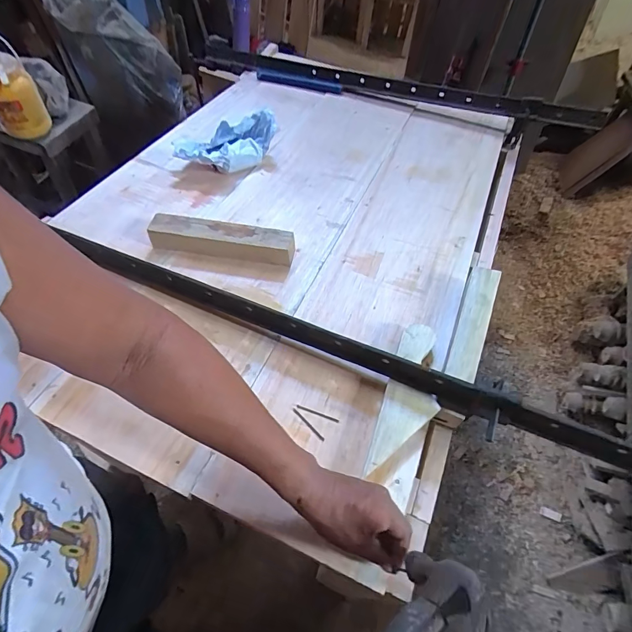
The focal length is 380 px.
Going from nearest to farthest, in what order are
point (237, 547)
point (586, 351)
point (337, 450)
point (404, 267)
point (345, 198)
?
point (337, 450)
point (404, 267)
point (345, 198)
point (237, 547)
point (586, 351)

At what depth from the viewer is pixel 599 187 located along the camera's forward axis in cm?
170.7

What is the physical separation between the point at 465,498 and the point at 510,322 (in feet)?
2.41

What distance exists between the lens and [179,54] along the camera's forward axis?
1940 millimetres

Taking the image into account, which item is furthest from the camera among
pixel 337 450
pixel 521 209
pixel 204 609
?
pixel 521 209

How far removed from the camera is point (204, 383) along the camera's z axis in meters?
0.36

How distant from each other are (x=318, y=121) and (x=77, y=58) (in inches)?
49.35

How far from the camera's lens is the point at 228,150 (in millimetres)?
813

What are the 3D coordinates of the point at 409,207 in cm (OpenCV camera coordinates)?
(20.3, -23.5, 82.1)

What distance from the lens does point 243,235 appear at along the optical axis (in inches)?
27.31

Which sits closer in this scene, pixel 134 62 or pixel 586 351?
pixel 586 351

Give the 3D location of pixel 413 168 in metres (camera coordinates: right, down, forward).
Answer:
(0.233, -0.353, 0.908)

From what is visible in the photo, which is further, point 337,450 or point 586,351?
point 586,351

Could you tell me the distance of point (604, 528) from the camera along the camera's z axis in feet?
3.41

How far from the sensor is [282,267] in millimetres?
709

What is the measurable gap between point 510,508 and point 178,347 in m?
1.23

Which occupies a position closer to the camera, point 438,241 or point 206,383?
point 206,383

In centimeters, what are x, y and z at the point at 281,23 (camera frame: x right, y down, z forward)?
(-17.9, -151.5, 196.7)

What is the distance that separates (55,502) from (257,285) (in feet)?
1.53

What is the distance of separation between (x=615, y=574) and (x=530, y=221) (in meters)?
1.35

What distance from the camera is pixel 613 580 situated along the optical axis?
97.4 cm

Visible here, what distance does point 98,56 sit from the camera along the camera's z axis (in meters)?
1.54

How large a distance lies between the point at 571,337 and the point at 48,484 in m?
1.61
